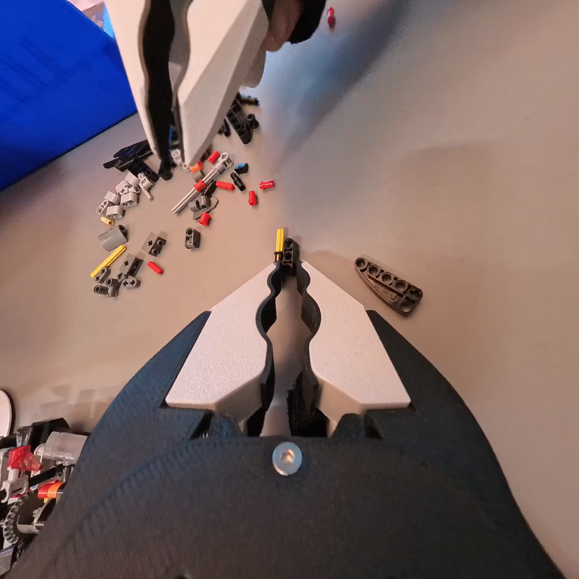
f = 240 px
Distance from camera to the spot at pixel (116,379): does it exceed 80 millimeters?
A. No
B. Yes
B.

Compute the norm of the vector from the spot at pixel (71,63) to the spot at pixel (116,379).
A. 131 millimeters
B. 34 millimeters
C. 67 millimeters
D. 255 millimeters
D.

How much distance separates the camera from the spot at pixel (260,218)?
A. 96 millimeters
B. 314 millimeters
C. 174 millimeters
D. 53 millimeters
C.

